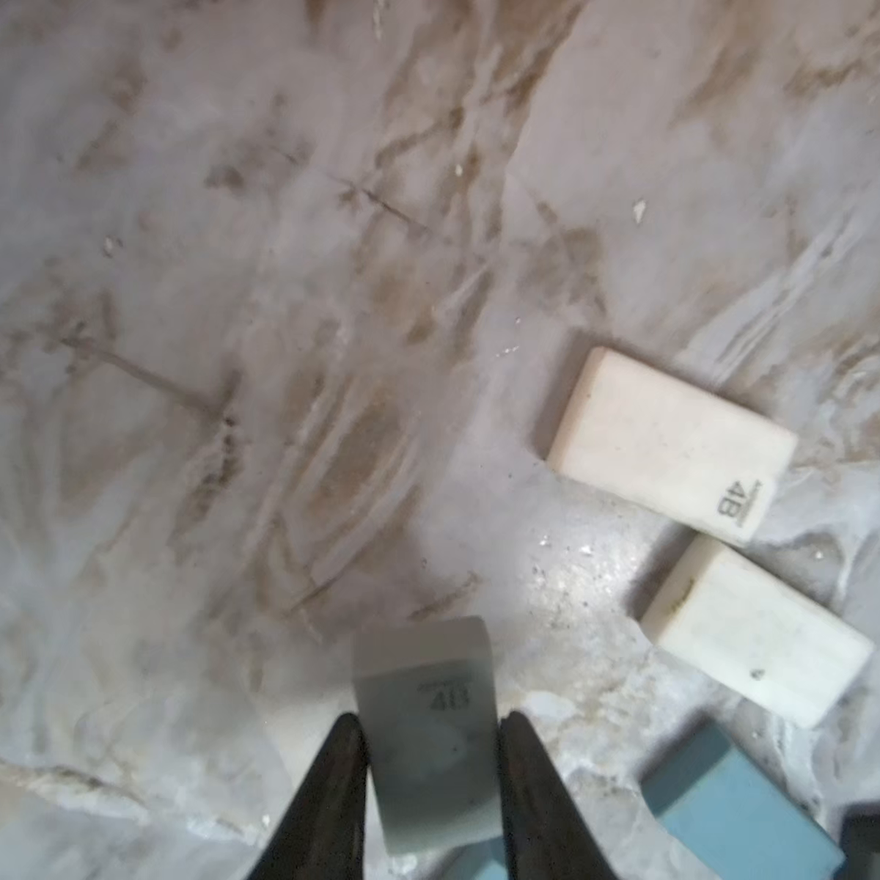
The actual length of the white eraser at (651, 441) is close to 1.7 inches.
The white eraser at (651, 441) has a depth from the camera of 3.7 inches.
